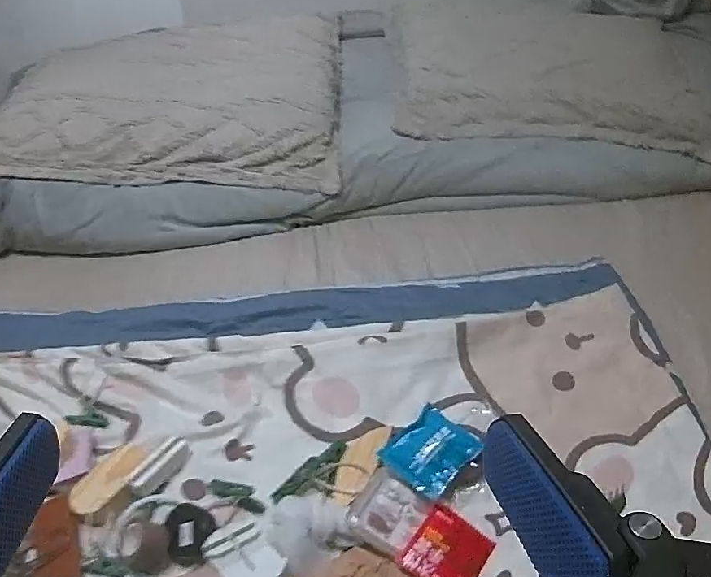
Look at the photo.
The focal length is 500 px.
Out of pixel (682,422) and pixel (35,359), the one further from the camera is pixel (35,359).
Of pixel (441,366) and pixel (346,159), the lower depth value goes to pixel (441,366).
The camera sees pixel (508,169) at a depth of 782 millimetres.
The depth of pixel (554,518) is 79 millimetres.
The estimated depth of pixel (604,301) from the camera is 524 millimetres.
